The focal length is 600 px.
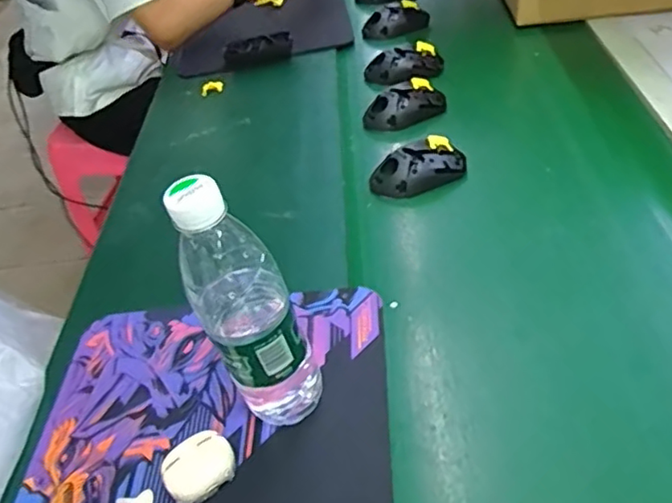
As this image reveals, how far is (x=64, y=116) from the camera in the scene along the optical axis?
1.29 metres

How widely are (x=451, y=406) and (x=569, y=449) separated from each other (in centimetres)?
9.6

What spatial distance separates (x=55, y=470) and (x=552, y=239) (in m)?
0.51

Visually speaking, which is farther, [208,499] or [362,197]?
[362,197]

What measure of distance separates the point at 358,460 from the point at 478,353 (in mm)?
145

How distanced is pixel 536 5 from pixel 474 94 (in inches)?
8.32

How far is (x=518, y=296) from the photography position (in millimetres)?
575

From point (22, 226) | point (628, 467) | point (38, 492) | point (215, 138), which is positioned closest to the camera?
point (628, 467)

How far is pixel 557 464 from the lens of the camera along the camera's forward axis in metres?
0.45

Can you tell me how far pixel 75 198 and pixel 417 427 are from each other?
1209mm

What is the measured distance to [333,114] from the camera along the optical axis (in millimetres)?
856

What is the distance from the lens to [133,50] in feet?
4.21

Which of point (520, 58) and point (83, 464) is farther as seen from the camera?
point (520, 58)

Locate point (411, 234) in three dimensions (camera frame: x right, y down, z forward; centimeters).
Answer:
(8.3, -1.9, 65.7)

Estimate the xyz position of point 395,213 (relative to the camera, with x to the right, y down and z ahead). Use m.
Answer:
(0.068, -0.043, 0.687)

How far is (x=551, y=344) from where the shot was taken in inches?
20.75

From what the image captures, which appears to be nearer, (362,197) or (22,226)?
(362,197)

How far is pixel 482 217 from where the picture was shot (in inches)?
26.16

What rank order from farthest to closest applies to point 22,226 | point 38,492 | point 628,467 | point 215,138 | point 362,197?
1. point 22,226
2. point 215,138
3. point 362,197
4. point 38,492
5. point 628,467

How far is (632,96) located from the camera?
78.7 centimetres

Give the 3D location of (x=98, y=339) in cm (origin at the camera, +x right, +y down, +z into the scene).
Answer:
(-23.0, 8.6, 60.3)

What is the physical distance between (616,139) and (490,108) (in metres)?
0.17

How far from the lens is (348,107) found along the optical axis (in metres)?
0.87
